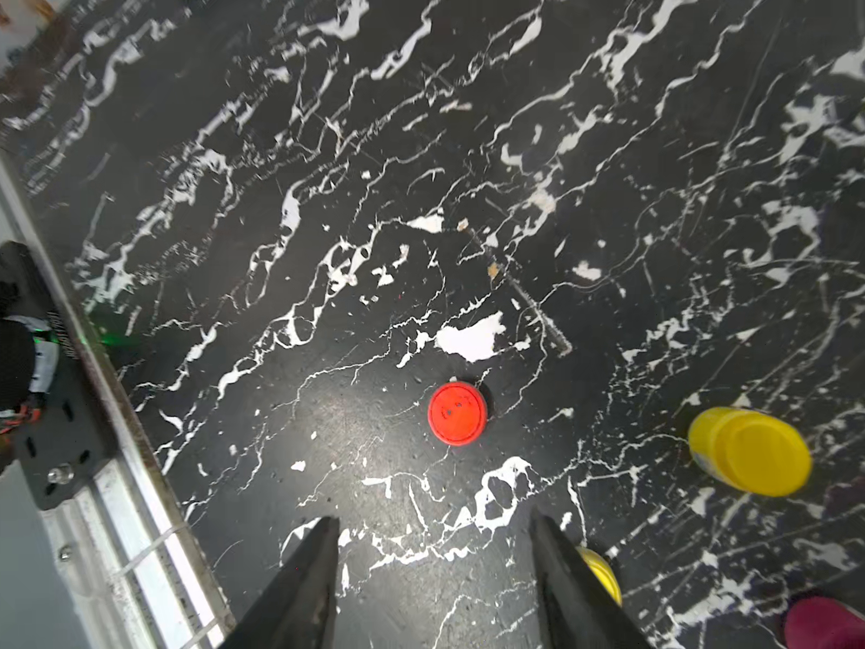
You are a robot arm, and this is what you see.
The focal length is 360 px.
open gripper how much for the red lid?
3.4 cm
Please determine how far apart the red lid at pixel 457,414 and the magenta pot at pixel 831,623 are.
18.0 cm
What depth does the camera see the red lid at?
20.3 cm
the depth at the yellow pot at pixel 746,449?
15.4 cm
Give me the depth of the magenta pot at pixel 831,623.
15.5 cm
